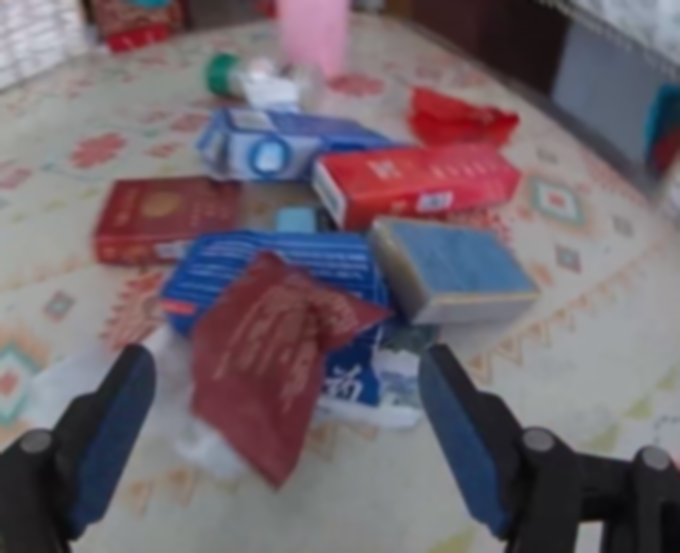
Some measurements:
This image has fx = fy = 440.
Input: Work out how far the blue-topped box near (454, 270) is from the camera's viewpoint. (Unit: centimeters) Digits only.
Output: 19.6
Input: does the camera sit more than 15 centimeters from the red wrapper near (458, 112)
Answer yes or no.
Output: yes
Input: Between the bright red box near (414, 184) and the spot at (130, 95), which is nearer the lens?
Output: bright red box near (414, 184)
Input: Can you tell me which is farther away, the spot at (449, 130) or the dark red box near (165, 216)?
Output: spot at (449, 130)
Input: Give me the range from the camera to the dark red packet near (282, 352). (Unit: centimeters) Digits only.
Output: 13.9
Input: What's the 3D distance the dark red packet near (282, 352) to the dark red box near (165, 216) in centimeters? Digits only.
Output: 13.8
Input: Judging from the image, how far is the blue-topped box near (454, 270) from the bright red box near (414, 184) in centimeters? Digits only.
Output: 6.4
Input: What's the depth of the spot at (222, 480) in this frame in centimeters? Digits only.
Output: 17.0
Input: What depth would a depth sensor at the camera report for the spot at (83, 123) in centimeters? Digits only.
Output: 35.2
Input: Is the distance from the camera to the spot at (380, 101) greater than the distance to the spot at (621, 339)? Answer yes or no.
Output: yes
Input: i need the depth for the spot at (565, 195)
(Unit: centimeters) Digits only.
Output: 29.7
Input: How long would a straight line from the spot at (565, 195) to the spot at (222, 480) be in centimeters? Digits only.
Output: 29.2
